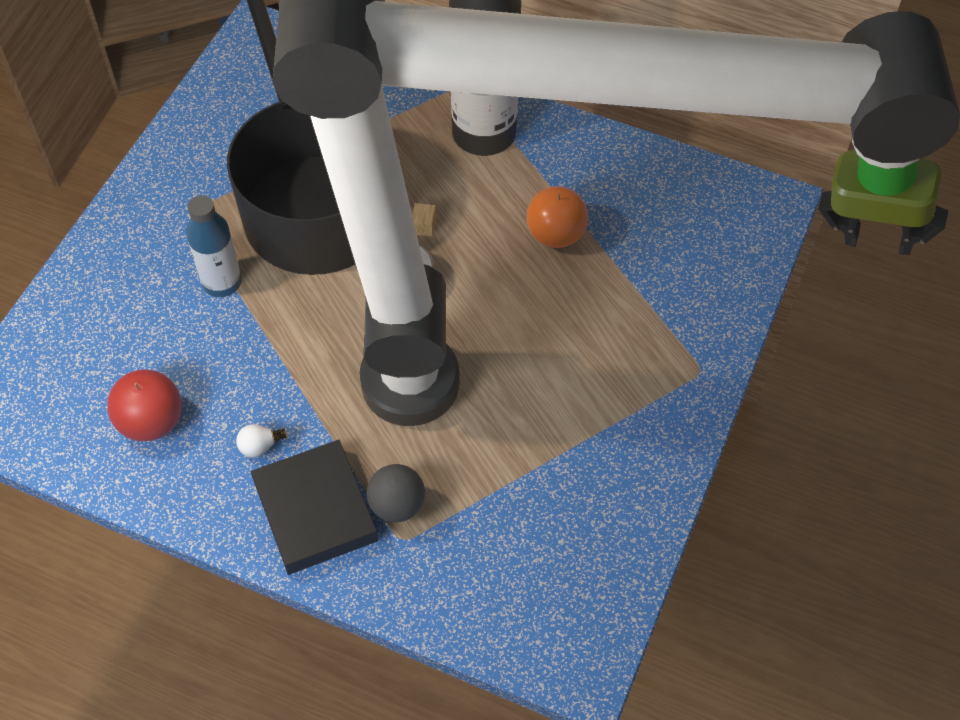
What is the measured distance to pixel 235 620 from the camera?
2.24 metres

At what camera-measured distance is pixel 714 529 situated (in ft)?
7.65

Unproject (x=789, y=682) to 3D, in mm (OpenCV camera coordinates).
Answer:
(504, 525, 2190)

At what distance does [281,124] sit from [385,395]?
40.8cm

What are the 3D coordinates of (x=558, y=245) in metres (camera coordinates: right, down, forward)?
(0.099, -0.145, 1.698)

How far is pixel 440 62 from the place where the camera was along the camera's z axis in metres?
1.11

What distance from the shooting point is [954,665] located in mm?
2205

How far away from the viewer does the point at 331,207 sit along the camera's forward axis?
175.7 centimetres

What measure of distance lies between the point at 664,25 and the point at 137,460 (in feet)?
2.93

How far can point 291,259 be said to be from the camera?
1.68 metres

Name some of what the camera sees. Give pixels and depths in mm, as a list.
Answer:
- box (314, 506): 1505 mm
- block (424, 219): 1721 mm

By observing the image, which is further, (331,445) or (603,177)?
(603,177)

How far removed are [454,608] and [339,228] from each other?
48.3 centimetres

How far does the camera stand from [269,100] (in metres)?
1.86

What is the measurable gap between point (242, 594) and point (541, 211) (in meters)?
0.95

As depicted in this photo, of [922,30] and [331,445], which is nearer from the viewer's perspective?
[922,30]

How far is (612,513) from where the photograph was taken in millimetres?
1533

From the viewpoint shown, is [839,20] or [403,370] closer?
[403,370]
